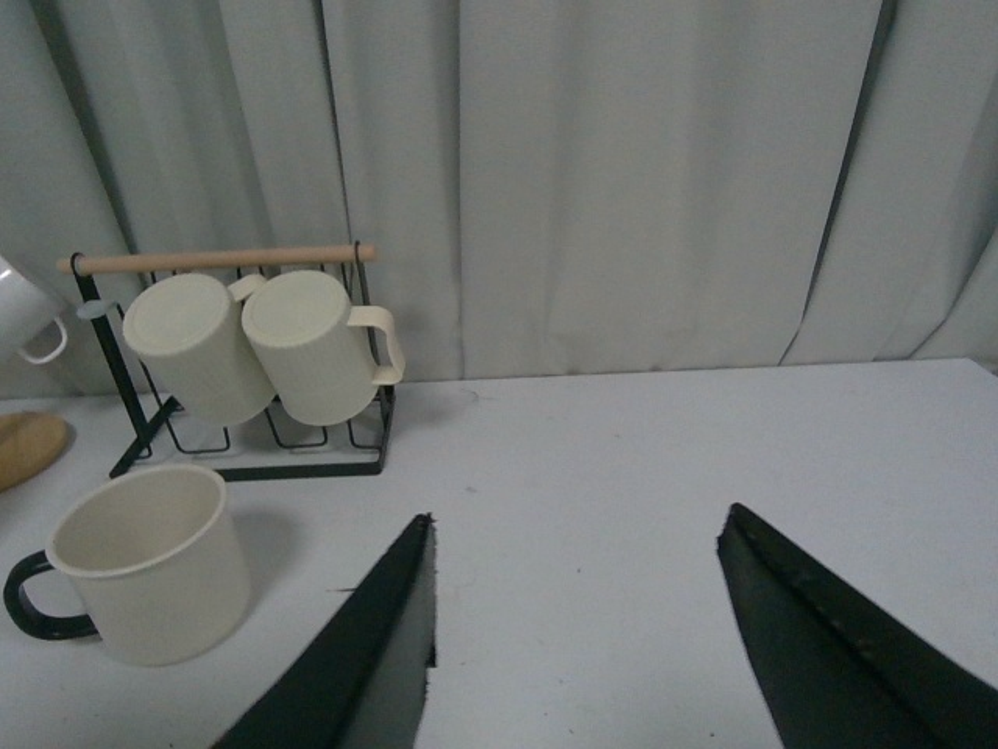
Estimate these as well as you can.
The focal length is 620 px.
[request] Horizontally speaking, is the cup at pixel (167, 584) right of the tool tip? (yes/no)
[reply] no
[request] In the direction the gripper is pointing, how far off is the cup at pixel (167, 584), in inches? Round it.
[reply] 6
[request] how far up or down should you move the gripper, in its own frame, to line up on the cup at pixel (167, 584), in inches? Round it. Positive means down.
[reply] 8
